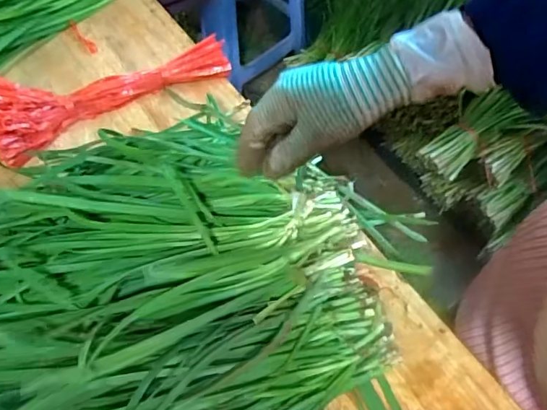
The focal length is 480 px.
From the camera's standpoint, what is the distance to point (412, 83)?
1.134 feet

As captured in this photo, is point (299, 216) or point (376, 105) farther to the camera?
point (299, 216)

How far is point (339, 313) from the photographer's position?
45.2 cm

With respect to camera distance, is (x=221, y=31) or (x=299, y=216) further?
(x=221, y=31)

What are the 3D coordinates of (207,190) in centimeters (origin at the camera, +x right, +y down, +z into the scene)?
(-6.6, -1.5, 47.8)

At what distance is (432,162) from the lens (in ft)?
3.57

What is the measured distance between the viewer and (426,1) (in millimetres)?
1268

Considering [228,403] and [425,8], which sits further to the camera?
[425,8]

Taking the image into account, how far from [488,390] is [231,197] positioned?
0.32m

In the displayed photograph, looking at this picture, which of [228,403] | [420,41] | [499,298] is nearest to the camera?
[420,41]

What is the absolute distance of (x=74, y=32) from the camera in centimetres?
68.7

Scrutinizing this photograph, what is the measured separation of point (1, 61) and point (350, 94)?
549 millimetres

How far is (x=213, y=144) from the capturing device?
510mm

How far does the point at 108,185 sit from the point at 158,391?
205 millimetres

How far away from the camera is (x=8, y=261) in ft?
1.48

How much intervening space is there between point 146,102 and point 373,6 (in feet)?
3.17

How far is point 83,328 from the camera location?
1.331ft

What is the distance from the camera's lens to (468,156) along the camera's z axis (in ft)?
3.57

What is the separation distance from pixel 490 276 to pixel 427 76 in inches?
13.76

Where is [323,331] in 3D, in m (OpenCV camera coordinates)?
(0.046, 0.118, 0.449)

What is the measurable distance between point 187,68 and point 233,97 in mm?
73

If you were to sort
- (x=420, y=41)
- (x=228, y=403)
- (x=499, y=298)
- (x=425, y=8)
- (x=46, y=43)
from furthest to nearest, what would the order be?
(x=425, y=8)
(x=46, y=43)
(x=499, y=298)
(x=228, y=403)
(x=420, y=41)

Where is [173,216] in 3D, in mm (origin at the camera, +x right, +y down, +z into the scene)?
(-97, 11, 458)
